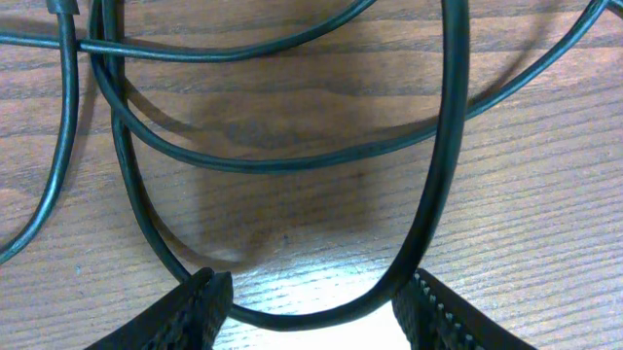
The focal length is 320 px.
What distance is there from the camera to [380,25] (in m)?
0.123

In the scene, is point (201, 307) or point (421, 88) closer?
point (201, 307)

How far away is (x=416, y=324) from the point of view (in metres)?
0.066

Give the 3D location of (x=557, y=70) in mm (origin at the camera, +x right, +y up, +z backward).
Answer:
(100, 43, -128)

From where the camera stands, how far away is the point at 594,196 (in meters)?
0.131

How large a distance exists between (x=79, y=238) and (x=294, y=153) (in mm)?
90

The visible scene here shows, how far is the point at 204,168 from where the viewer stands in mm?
122

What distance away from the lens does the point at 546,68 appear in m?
0.119

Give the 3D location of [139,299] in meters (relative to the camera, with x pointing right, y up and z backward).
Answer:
(-0.069, -0.049, -0.124)

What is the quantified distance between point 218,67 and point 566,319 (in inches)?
6.98

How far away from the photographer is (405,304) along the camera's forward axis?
73 millimetres

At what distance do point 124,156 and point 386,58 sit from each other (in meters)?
0.108

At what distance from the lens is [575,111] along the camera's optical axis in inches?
5.09

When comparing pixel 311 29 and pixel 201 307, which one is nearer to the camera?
pixel 201 307

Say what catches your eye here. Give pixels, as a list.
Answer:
- black cable (443,146)

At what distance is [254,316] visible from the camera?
11.6cm

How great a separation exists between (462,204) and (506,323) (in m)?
0.055
